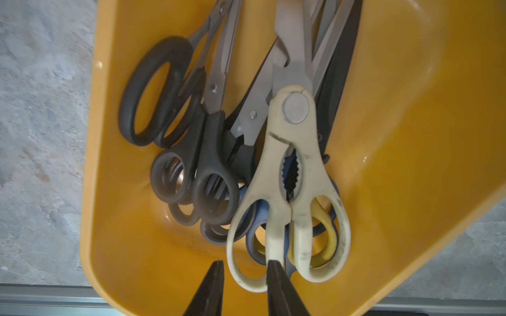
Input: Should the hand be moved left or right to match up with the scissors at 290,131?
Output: right
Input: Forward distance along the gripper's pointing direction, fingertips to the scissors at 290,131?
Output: 0.9in
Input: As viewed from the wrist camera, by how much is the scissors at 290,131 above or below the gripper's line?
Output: up by 2.4in
